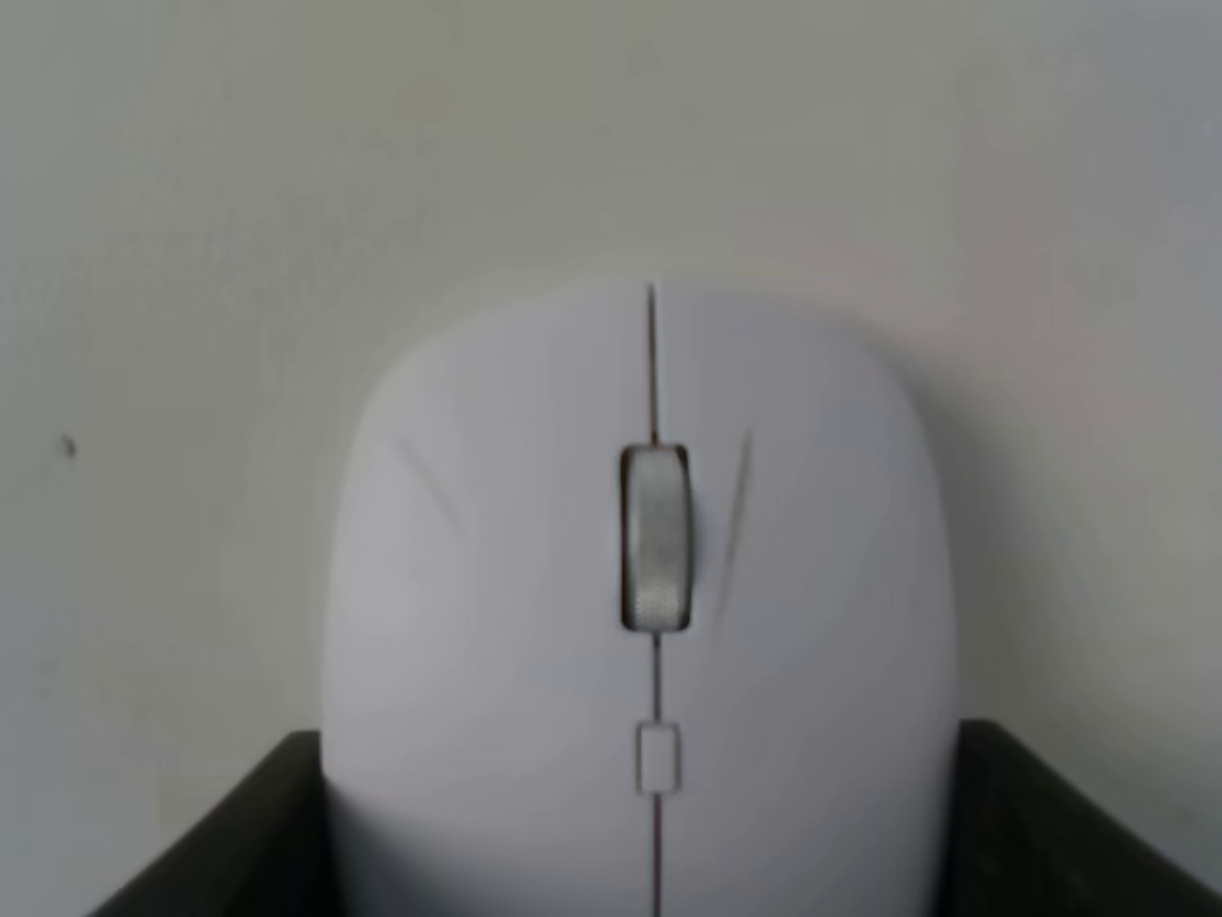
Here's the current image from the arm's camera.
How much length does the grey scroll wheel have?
1.7cm
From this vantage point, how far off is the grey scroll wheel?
10.3cm
